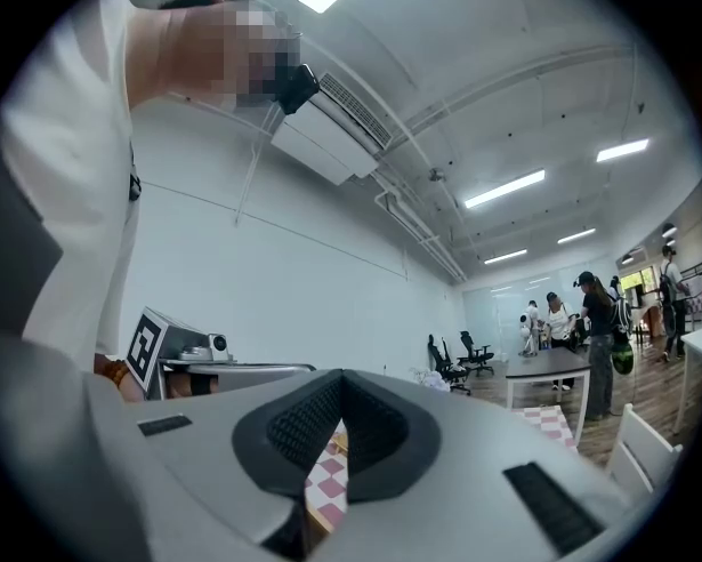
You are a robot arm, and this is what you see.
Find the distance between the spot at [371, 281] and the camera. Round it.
206 cm or so.
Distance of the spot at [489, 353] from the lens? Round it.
Maybe 302 cm.
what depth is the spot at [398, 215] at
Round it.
It's about 214 cm away.
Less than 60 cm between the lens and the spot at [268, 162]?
No.
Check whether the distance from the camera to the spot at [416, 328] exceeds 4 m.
No.
